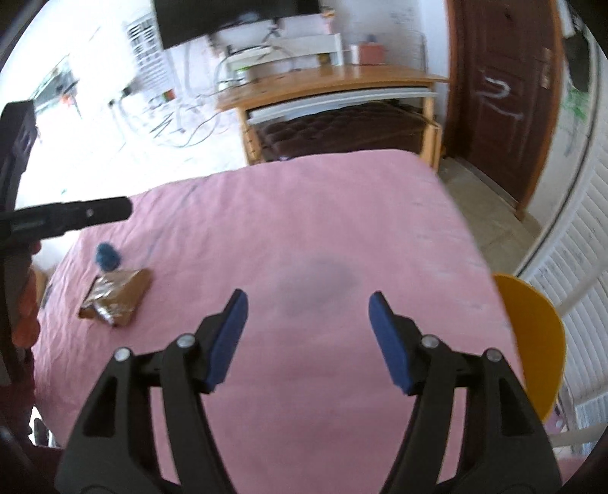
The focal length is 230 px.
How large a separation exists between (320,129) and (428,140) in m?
0.641

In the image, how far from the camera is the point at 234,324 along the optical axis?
0.310 feet

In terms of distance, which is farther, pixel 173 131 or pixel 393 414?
pixel 173 131

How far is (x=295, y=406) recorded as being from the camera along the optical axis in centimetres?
10.7

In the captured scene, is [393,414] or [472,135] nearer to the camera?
[393,414]

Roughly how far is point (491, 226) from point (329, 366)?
1494 millimetres

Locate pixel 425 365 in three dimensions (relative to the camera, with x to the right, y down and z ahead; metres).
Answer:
(0.040, 0.044, 0.065)

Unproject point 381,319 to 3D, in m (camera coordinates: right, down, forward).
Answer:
(0.032, 0.035, 0.096)

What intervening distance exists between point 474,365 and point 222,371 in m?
0.095

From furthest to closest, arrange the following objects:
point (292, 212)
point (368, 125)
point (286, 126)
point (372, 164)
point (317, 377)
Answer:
point (286, 126) → point (368, 125) → point (372, 164) → point (292, 212) → point (317, 377)

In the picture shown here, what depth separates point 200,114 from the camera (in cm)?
122.5

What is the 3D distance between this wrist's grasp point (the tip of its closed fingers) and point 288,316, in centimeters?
2.7

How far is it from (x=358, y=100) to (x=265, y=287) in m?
0.962

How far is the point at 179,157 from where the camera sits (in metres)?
1.384

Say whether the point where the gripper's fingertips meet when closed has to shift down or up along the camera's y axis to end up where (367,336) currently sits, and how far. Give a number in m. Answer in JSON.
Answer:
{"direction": "down", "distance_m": 0.023}

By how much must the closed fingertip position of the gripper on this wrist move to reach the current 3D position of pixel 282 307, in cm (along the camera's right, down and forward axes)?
(-1.8, 1.0, 2.4)

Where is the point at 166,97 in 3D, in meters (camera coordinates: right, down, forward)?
(-0.900, -0.901, 1.084)

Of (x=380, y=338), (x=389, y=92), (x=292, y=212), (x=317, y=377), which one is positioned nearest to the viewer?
(x=380, y=338)

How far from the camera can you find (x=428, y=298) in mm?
140

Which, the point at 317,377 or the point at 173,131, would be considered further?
the point at 173,131

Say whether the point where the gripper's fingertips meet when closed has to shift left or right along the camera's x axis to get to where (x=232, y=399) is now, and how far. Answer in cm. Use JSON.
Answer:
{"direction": "left", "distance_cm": 4.6}

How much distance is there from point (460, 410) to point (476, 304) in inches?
2.95

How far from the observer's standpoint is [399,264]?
6.41 inches

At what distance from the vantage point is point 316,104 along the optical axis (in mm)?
824

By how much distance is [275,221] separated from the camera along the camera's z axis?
0.214 meters

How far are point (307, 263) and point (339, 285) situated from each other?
3.1 cm

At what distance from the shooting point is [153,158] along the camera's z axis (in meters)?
1.312
